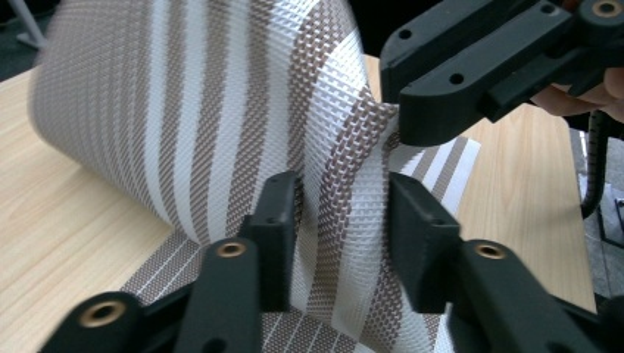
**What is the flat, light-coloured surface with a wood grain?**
A table top

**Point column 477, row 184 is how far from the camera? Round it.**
31 cm

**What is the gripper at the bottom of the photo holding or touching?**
A striped woven placemat

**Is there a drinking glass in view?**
No

